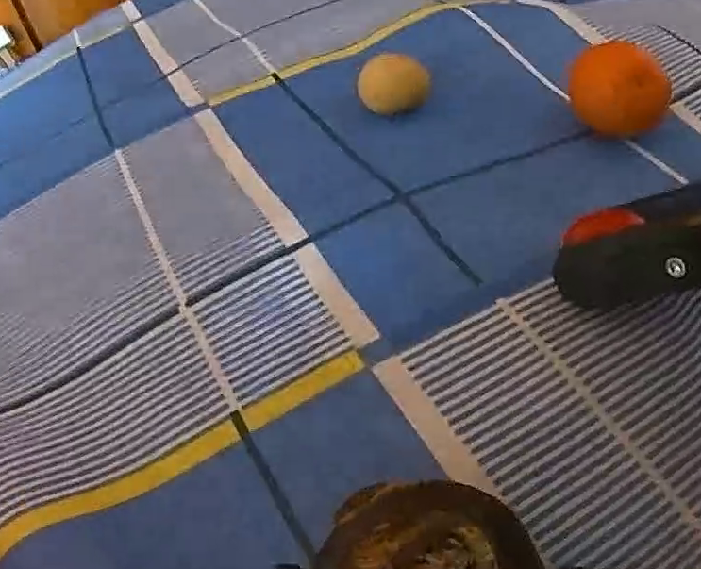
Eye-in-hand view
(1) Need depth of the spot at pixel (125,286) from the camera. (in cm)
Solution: The camera is 18.3 centimetres from the spot at pixel (125,286).
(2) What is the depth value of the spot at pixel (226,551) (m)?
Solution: 0.123 metres, roughly.
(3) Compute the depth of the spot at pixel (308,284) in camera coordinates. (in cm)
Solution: Approximately 17.3 centimetres.
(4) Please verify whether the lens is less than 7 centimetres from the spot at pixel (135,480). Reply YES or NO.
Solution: NO.
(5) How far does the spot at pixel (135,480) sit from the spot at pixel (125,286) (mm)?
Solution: Looks like 70 millimetres.
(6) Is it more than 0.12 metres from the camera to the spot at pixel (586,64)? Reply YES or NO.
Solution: YES.
